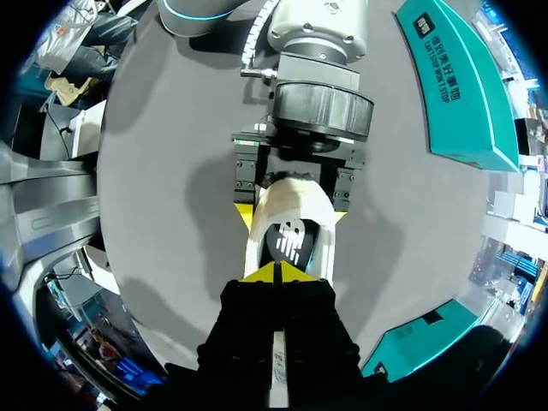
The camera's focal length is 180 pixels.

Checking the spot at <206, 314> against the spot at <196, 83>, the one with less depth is the spot at <196, 83>.
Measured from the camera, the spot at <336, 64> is 4.4 inches away.
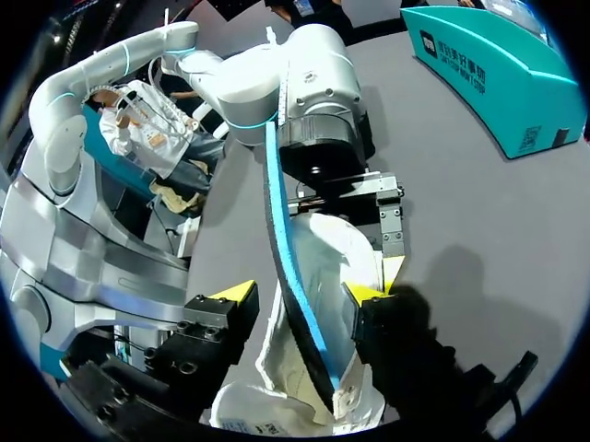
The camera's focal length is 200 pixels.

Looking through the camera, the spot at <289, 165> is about 5.9 inches away.
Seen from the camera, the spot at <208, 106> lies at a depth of 68.0 inches.
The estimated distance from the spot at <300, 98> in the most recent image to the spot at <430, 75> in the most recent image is 13.1 inches.
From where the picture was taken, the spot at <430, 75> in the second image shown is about 10.4 inches away.
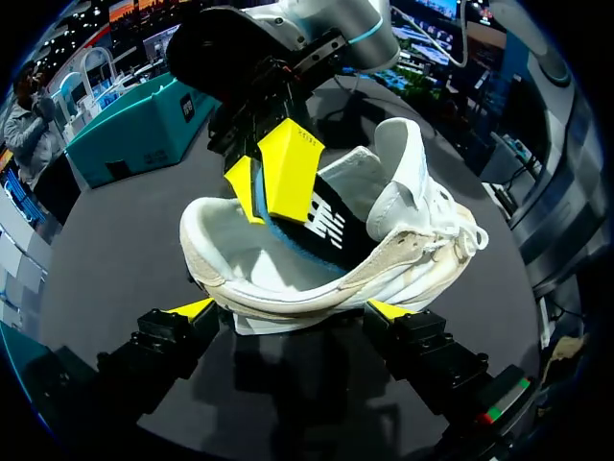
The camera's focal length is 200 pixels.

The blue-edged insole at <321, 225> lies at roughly 4.1 inches from the camera.
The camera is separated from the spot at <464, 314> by 6.4 inches.
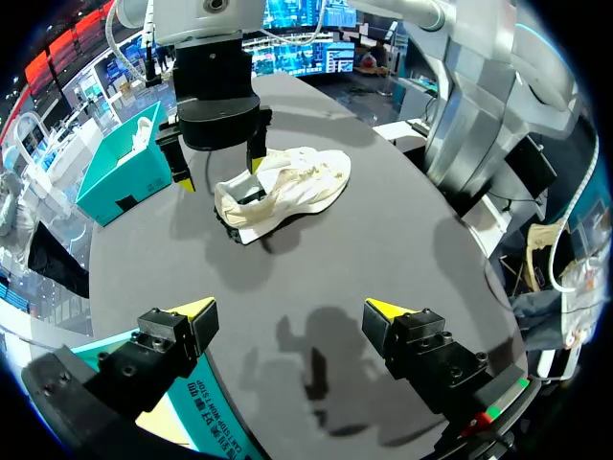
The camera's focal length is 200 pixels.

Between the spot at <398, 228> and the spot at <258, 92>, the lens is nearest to the spot at <398, 228>.
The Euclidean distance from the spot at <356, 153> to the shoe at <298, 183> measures 9.5 inches.
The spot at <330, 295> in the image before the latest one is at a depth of 4.1 inches.
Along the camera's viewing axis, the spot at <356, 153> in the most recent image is 19.1 inches out.
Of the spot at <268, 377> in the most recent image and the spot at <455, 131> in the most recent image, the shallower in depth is the spot at <268, 377> in the most recent image.
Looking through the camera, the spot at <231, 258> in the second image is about 12.7 inches away.
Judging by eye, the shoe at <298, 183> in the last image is 13.3 inches from the camera.
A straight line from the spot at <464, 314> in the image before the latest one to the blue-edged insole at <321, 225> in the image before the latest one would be 8.4 inches long.
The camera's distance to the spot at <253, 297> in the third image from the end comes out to 4.2 inches.
